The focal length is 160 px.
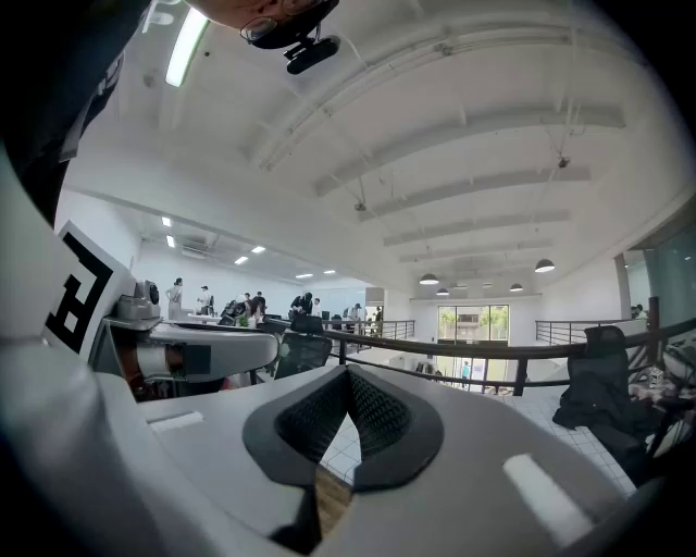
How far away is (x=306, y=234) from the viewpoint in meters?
3.065

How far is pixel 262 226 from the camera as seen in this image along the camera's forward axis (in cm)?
239.8

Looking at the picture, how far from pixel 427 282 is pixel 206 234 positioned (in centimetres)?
728.2

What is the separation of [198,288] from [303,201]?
201.49 inches

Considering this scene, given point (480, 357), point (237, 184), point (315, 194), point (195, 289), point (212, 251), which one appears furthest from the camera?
point (212, 251)

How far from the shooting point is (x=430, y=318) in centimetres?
617.2

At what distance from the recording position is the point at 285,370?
1.324 m

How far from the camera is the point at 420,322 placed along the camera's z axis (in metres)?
6.335

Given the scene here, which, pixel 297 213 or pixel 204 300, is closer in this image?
pixel 297 213

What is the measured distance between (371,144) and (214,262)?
21.101 ft

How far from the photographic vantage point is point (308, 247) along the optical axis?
3.082 m

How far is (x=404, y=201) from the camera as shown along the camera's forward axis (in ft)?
11.133

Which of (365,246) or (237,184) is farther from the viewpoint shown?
(365,246)

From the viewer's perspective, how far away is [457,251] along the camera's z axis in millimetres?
4847

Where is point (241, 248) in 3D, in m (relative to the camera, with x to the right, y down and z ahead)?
(-3.932, -1.230, 5.430)

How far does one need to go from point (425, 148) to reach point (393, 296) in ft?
16.289

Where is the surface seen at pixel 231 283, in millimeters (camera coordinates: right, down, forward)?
(-4511, 66, 5575)

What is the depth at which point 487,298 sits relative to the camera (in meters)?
5.100

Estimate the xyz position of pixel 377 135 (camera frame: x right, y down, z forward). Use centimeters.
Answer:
(43.7, -213.1, 190.7)

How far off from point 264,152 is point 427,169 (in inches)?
107.69

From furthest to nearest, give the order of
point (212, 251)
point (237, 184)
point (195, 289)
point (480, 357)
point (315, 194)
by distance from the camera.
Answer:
1. point (212, 251)
2. point (195, 289)
3. point (315, 194)
4. point (237, 184)
5. point (480, 357)

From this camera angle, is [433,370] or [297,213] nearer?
[297,213]

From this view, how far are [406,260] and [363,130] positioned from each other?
4709 mm
